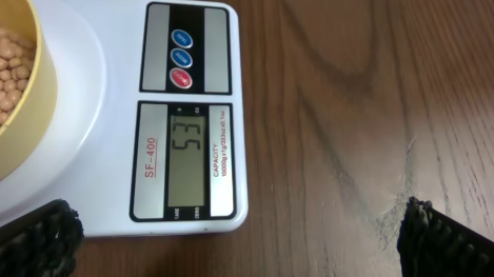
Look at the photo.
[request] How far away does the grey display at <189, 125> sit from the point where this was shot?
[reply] Around 7.9 inches
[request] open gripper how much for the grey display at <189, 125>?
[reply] Around 0.7 inches
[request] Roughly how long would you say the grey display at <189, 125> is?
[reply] Around 2.0 inches
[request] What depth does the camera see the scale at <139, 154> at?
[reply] Around 7.4 inches
